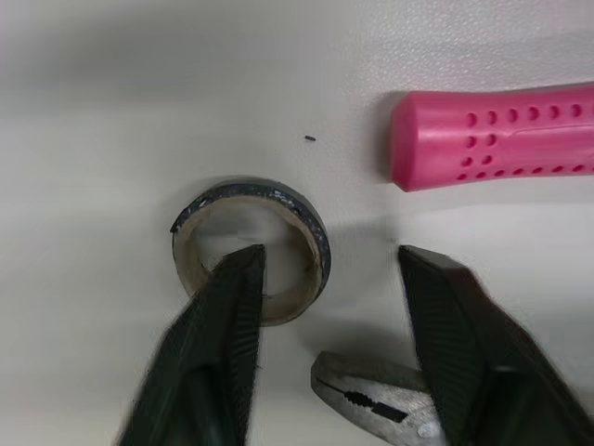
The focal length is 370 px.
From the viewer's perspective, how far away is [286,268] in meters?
0.103

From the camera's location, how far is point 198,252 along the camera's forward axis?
10.1 centimetres

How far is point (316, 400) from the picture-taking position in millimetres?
111

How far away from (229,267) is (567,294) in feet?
0.312

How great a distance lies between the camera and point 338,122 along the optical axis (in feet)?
0.284

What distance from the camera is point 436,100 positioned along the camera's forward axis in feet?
0.257

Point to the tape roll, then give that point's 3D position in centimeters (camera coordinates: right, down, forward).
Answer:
(278, 196), at (-0.7, -0.7, 8.9)

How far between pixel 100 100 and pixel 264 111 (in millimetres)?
39

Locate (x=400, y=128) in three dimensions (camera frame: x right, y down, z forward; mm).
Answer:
(21, -21, 82)

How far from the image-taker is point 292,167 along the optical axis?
0.090m

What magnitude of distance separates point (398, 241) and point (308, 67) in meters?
0.049

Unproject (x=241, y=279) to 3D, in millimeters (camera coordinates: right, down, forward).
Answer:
(-13, 11, 74)

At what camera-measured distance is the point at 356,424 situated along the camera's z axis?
0.101 metres

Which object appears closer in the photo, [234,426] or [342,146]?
[234,426]

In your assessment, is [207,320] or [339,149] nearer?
[207,320]

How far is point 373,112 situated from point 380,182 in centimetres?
1.7

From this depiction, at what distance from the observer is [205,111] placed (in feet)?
0.279
